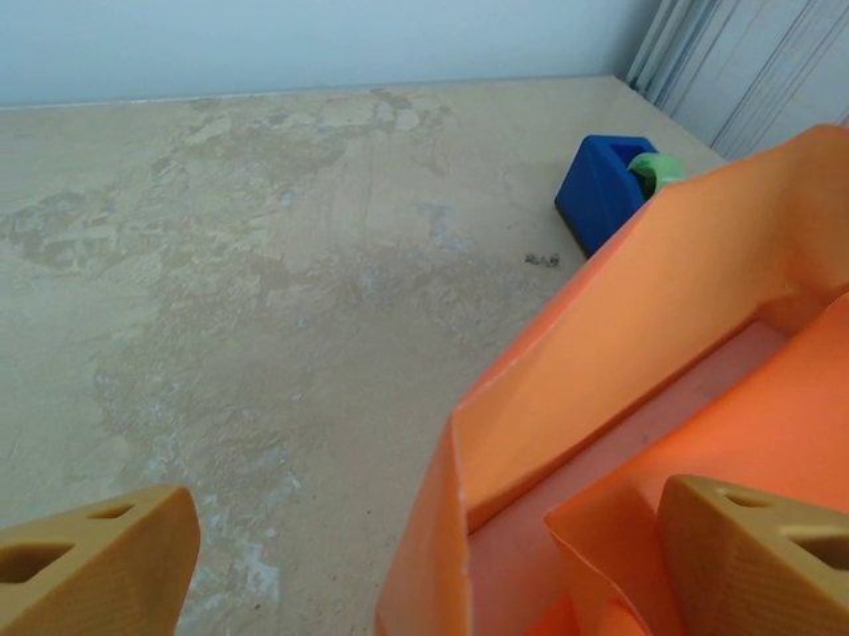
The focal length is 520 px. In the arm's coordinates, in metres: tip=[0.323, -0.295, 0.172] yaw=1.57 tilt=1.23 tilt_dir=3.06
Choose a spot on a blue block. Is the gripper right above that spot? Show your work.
Blue block: pixel (600, 195)
Spot straight below the gripper: below the picture
Error right in the picture ≈ 0.154 m
Error up in the picture ≈ 0.289 m
Picture right, in the arm's axes = (cos(yaw), sin(yaw)) = (cos(1.57), sin(1.57)) = (0.001, 1.000)
Picture up, in the arm's axes = (-sin(yaw), cos(yaw)) = (-1.000, 0.001)
Move = error right × picture right + error up × picture up = 0.154 × (0.001, 1.000) + 0.289 × (-1.000, 0.001) = (-0.289, 0.154) m
Target = tip + move = (0.323, -0.295) + (-0.289, 0.154) = (0.034, -0.141) m
Length of the move = √((-0.289)² + 0.154²) = 0.327 m
Lined up (within 0.02 m)? 0.327 ≥ 0.02, so no
